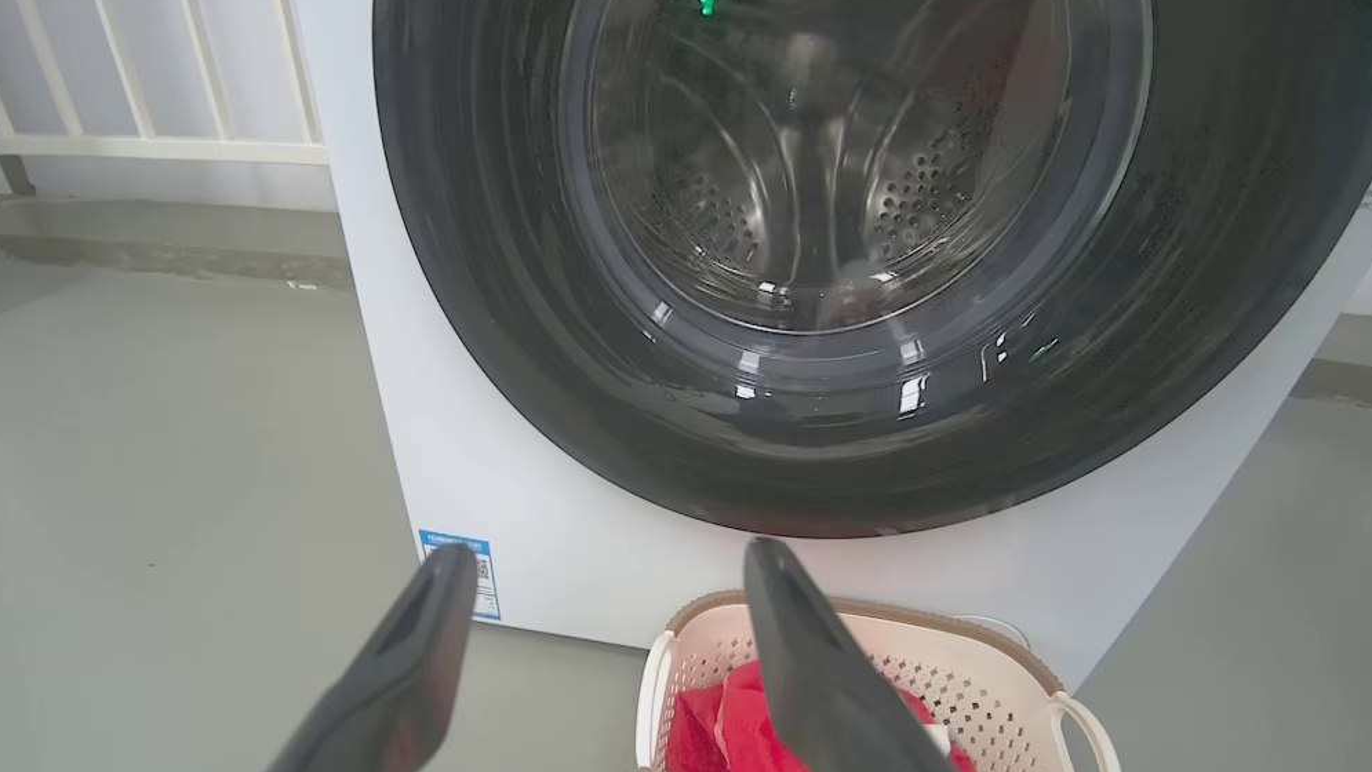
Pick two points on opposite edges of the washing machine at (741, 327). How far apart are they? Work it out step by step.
Actual span ~ 57.2 cm
Endpoints: (366, 327), (1327, 327)
Span in the image = 1327 - 366 = 961 px
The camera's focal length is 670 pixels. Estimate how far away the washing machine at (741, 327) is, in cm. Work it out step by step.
Distance = focal length * actual span / span in the image = 670 * 57.2 / 961 = 39.9 cm
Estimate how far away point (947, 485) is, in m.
0.410
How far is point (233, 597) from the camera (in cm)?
71.0
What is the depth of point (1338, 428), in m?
0.968
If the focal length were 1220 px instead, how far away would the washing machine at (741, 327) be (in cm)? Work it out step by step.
Distance = focal length * actual span / span in the image = 1220 * 57.2 / 961 = 72.6 cm
